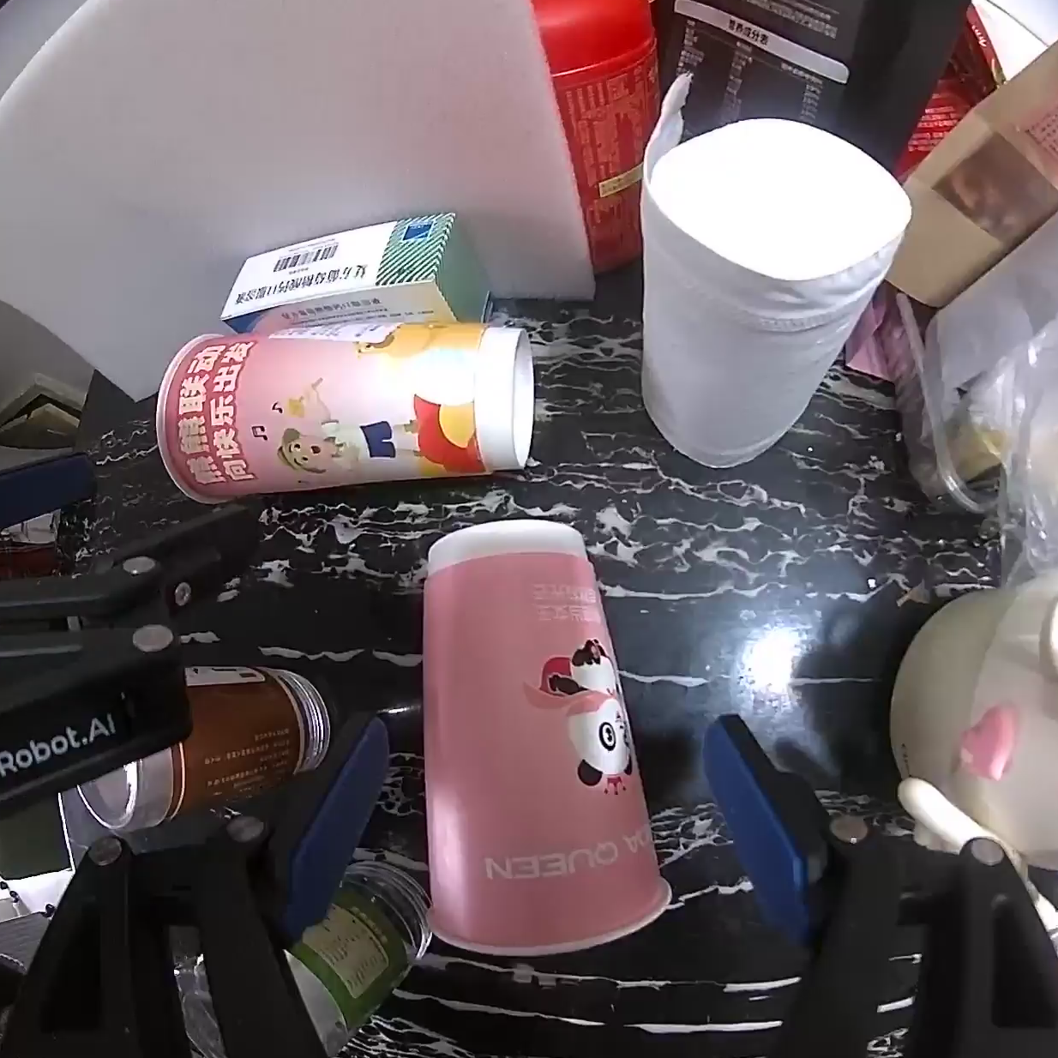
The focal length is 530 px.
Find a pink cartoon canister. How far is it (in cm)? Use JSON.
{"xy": [540, 838], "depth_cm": 14.1}
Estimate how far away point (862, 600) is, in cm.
20.7
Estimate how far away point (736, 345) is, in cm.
13.2
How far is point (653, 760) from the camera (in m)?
0.215
